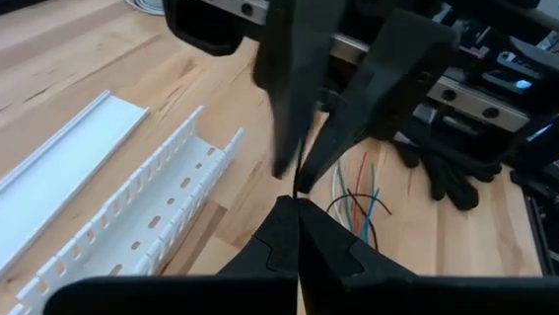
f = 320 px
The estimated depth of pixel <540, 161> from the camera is forty-nine centimetres.
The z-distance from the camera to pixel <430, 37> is twelve centimetres.
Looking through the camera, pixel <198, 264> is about twenty-six centimetres away.
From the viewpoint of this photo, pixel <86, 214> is twenty-six centimetres away.
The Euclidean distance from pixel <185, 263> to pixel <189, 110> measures eighteen centimetres.
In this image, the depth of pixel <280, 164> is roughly ten centimetres.
